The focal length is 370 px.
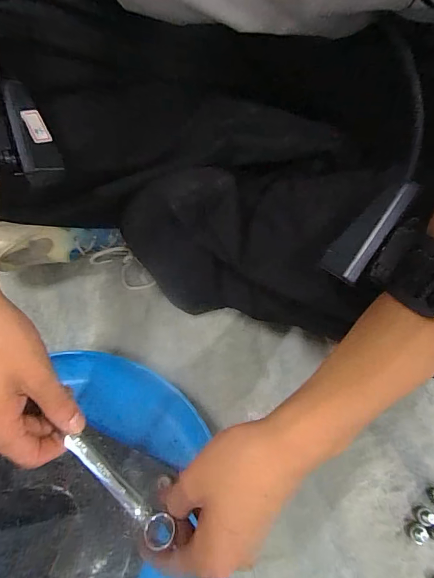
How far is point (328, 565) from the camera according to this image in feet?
0.970

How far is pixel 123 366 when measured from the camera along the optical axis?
354 millimetres

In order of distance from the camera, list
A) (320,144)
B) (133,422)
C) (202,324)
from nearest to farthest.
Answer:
1. (320,144)
2. (133,422)
3. (202,324)

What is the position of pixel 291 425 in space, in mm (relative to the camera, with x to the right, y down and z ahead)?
(41, 75, 198)

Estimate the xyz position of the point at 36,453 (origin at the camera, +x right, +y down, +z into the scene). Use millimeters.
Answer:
(-122, 112, 249)

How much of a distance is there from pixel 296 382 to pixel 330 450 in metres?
0.168

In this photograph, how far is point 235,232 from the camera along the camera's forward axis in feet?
1.000

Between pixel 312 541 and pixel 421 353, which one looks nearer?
pixel 421 353

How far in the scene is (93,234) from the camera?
0.385m

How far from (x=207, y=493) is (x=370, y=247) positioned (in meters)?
0.175

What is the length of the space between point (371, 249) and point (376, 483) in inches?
8.85

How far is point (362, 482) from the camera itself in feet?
1.048

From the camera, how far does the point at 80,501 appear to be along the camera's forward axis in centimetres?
29.4

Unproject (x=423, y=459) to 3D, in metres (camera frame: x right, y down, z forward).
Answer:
(0.186, 0.154, 0.323)

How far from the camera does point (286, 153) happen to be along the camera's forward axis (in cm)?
31.1

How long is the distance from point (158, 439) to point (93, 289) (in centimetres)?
18.1

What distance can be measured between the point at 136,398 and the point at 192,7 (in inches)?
12.77

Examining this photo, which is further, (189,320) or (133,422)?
(189,320)

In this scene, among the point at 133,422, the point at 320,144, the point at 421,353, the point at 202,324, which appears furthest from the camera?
the point at 202,324

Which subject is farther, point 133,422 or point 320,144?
point 133,422

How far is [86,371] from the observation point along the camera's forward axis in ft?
1.158

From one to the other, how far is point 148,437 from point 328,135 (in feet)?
1.012

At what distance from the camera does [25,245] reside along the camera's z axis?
365mm
